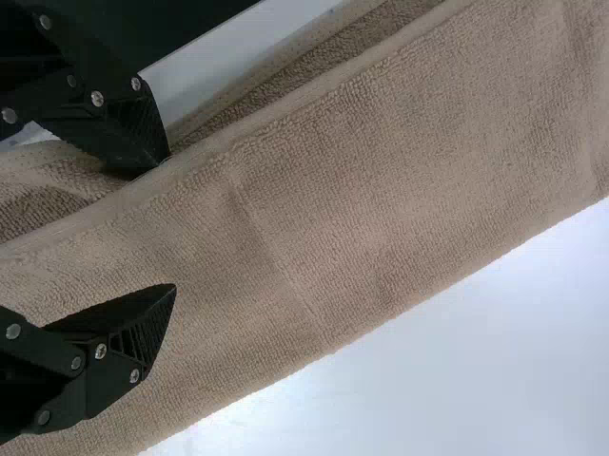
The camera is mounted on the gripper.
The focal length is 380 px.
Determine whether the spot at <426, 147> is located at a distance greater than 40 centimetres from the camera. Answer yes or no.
No.
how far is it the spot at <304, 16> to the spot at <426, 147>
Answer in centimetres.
9.9 centimetres.
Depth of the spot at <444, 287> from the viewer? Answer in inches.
9.9 inches.
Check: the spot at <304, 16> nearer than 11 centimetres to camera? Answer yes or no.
No.
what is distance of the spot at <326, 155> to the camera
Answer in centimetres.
20.4 centimetres.
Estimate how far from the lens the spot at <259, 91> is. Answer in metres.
0.205 metres.
